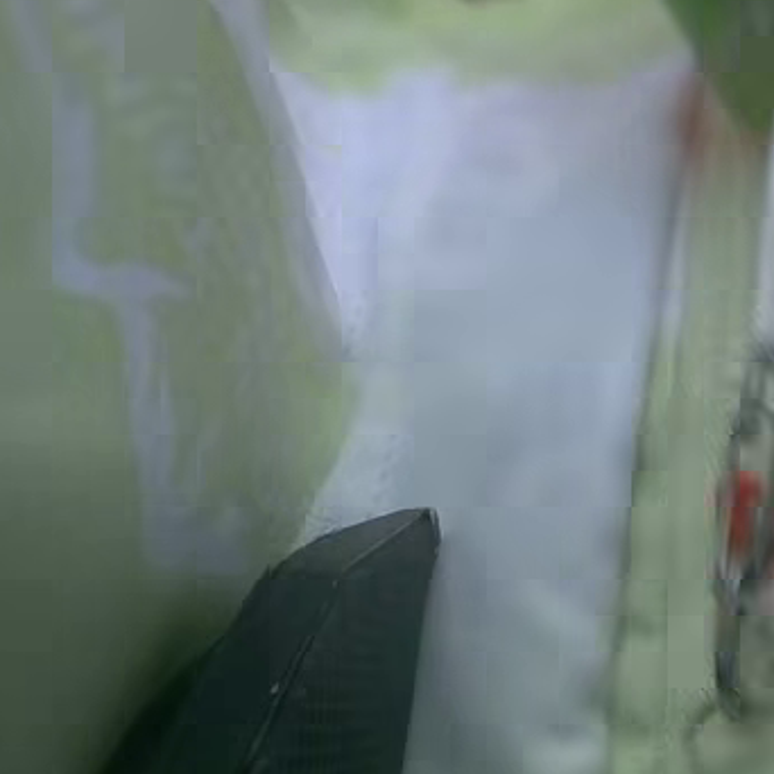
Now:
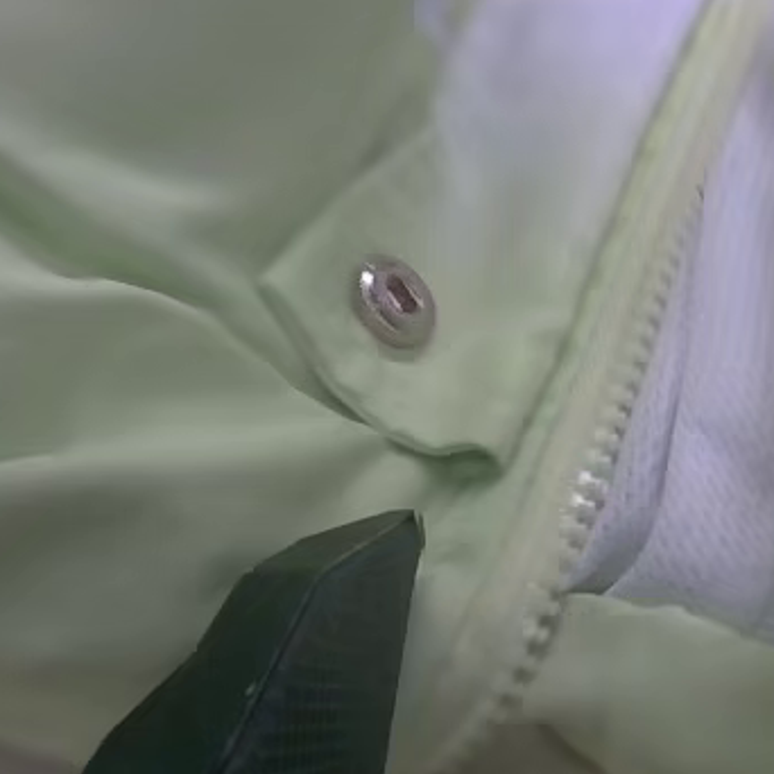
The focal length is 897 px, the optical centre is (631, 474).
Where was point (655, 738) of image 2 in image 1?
out of view
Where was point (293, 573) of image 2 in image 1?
on the gripper
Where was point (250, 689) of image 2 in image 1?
on the gripper
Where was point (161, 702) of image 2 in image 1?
on the gripper
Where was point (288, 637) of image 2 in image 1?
on the gripper
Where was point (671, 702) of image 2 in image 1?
out of view
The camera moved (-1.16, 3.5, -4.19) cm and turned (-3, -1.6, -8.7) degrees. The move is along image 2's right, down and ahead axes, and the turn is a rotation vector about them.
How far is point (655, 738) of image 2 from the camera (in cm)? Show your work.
In image 1: out of view, so can't triangulate
Estimated depth ≈ 9.3 cm
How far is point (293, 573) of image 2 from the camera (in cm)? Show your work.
In image 1: it moves with the camera, so can't triangulate
Estimated depth ≈ 7.4 cm
